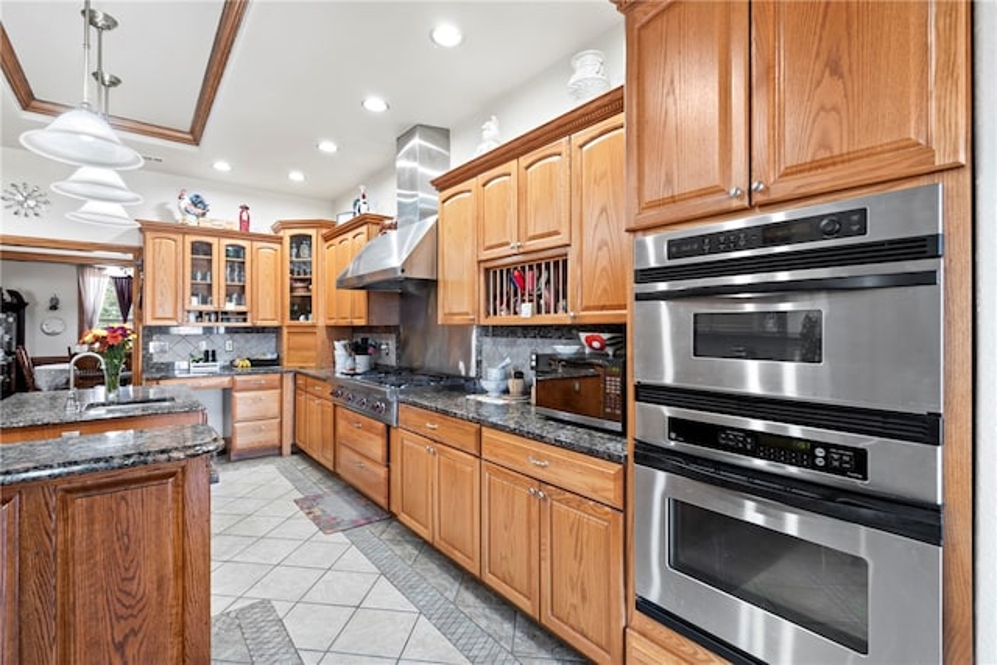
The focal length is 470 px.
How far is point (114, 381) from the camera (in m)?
2.95
